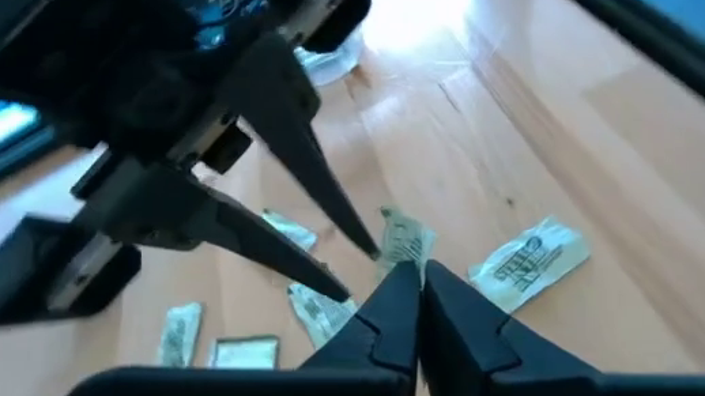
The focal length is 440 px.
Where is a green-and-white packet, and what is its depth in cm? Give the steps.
Location: (530, 263)
Edges: (513, 240), (546, 288)
Apparent size = √((546 - 513)² + (288 - 240)²) = 58 px
Real size ≈ 3.2 cm
Distance = focal length × real size / apparent size = 440 × 3.2 / 58 = 24.3 cm
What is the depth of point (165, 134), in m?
0.15
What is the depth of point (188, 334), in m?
0.31
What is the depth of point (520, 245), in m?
0.25
